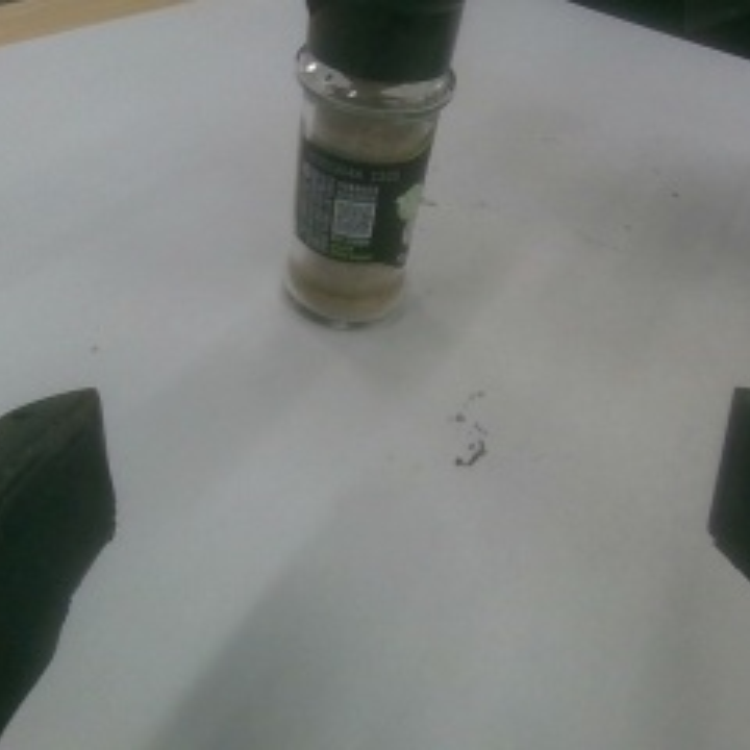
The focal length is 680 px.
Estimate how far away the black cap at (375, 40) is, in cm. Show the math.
Physical size: about 3.5 cm
Endpoints: (310, 40), (454, 40)
Size in the image = 454 - 310 = 144 px
Distance from the camera = focal length * physical size / size in the image = 680 * 3.5 / 144 = 16.5 cm
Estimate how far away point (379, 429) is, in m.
0.194
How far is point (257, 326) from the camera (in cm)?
21.7
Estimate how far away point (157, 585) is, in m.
0.154
